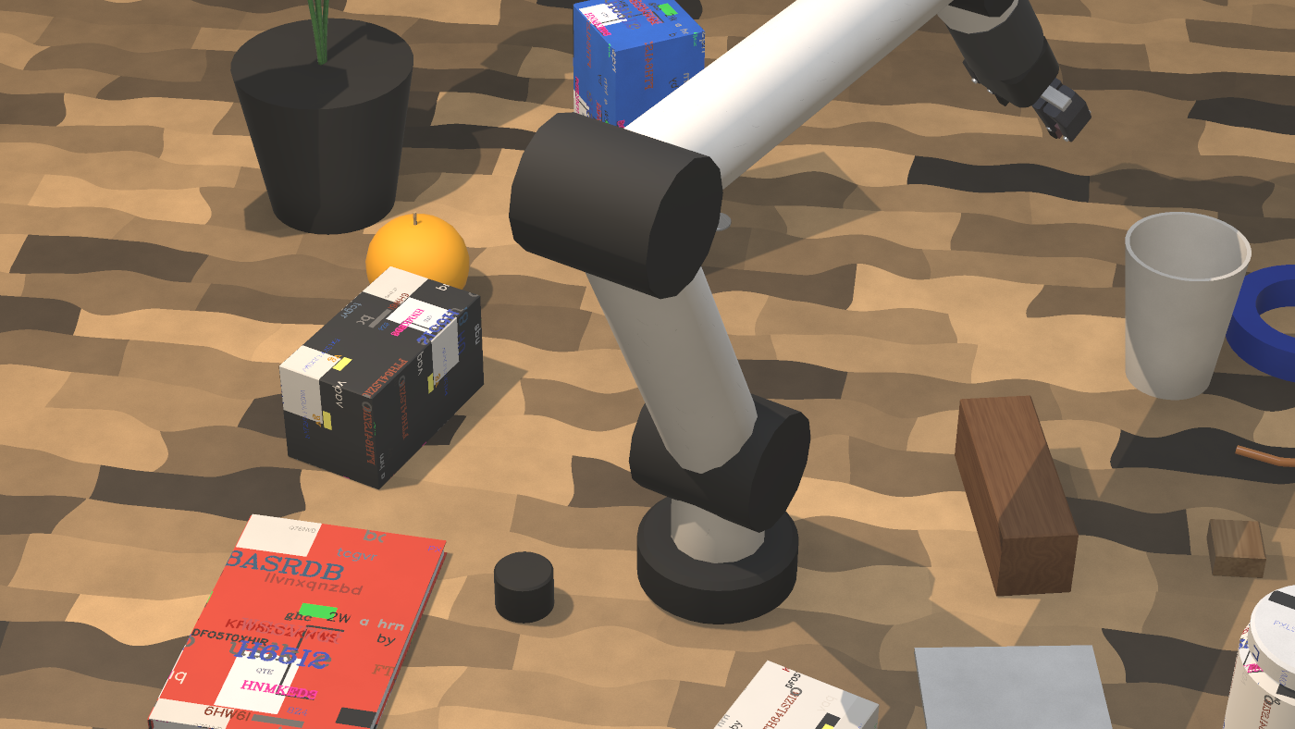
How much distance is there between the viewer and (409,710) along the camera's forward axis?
1.505m

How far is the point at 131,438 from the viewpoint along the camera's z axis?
5.613ft

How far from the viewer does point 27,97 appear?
206.8cm

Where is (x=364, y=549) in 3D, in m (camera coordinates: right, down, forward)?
(-0.178, 0.117, 1.604)

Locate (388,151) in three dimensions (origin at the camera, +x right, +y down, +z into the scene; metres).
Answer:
(-0.192, -0.158, 1.884)

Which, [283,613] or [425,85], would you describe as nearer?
[283,613]

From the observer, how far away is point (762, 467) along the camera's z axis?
149.9cm

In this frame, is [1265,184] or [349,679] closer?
[349,679]

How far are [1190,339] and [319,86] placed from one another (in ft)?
2.116

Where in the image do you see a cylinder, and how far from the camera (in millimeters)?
(524,586), 1550 millimeters

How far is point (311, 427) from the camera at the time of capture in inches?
65.66

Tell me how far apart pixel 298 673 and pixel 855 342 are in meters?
0.498

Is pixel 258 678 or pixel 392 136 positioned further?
pixel 392 136

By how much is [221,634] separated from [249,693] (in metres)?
0.056

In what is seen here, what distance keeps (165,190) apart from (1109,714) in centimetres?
85.8

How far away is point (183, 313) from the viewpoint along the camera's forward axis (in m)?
1.828

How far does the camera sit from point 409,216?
1.811m

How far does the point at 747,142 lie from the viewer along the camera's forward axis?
137.2cm

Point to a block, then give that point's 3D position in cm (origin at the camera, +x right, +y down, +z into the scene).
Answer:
(1236, 549), at (36.9, 11.6, 159.7)
